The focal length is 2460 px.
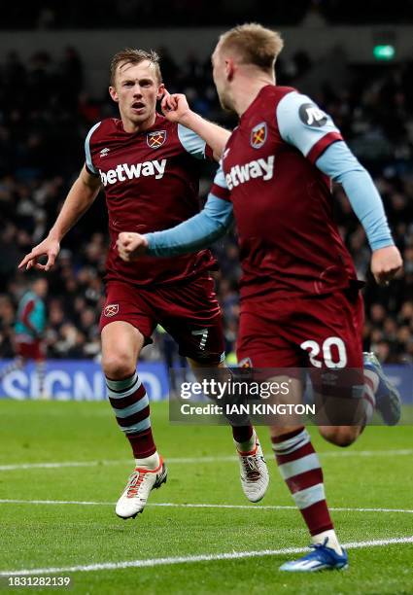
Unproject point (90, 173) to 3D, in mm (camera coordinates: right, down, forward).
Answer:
(-756, -810, 16062)

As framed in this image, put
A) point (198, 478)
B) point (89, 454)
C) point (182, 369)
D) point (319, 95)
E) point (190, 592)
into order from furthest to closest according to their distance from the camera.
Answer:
point (319, 95) → point (182, 369) → point (89, 454) → point (198, 478) → point (190, 592)

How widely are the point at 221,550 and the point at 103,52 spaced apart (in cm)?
5511

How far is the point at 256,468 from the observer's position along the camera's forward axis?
1611 centimetres

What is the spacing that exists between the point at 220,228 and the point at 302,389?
1.10 metres

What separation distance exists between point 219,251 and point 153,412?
14.2 metres

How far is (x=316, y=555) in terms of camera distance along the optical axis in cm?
1109

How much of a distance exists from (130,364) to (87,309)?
3430 centimetres

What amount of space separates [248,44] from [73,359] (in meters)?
36.4

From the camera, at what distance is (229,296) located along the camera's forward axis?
155ft

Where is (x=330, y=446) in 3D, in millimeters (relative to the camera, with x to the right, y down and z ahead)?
(1377, 1652, 27203)

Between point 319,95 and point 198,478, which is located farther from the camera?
point 319,95

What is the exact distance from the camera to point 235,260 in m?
50.3

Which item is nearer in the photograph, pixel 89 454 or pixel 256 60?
pixel 256 60

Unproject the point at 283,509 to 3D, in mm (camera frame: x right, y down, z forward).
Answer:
(510, 1410, 16312)

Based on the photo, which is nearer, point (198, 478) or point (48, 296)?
point (198, 478)

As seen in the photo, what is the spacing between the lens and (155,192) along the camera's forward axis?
15.3 metres

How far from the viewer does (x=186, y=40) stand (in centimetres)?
6669

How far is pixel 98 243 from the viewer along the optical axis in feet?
175

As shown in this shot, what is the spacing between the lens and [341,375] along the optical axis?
1130 centimetres

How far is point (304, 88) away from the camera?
62437 millimetres

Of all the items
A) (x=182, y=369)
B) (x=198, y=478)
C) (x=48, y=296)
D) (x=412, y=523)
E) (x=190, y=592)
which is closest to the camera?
(x=190, y=592)

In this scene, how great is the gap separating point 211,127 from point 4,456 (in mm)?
10831
